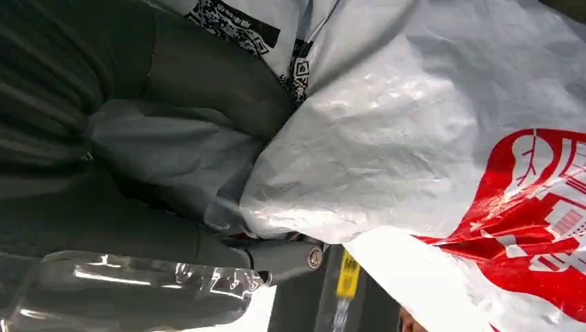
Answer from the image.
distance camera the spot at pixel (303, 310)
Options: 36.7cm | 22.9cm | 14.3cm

36.7cm

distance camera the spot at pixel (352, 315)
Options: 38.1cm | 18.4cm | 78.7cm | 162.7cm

38.1cm

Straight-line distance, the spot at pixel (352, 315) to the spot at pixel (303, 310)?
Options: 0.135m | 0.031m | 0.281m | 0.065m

0.065m

